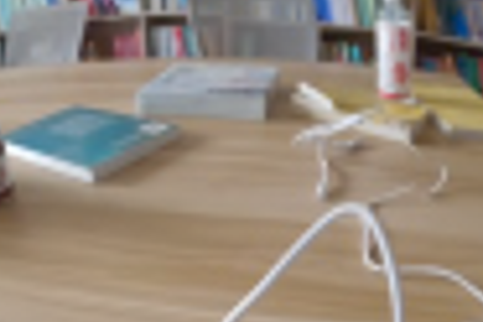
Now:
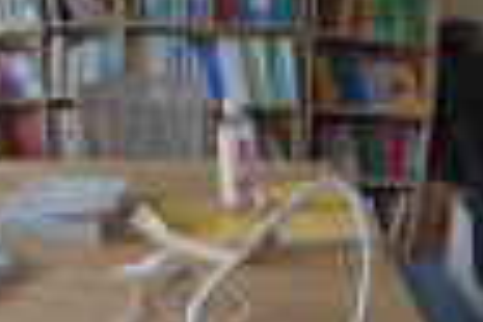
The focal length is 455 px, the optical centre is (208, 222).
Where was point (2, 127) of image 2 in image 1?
[96, 44]
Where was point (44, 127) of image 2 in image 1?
[142, 43]
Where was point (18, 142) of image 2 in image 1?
[113, 61]
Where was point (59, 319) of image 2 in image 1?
[242, 180]
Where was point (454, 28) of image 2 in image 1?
out of view
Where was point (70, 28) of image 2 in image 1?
out of view
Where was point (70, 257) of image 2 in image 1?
[232, 130]
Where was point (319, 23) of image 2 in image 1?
out of view
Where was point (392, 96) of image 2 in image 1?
out of view
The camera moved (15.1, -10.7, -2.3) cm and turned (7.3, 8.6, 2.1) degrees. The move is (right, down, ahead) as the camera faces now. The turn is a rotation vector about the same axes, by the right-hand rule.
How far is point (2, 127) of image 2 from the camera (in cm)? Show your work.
In image 1: (96, 44)
Lens distortion: too large to triangulate
Depth: about 216.3 cm
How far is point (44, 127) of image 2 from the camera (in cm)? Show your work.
In image 1: (142, 43)
Lens distortion: too large to triangulate
Depth: about 209.8 cm
